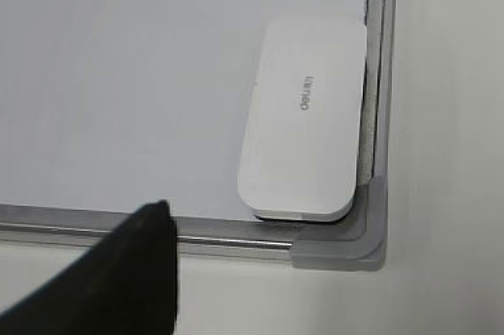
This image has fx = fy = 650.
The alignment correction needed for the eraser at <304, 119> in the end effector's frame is 1.7 cm left and 7.8 cm down.
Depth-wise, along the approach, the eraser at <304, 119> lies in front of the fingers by 21.9 cm.
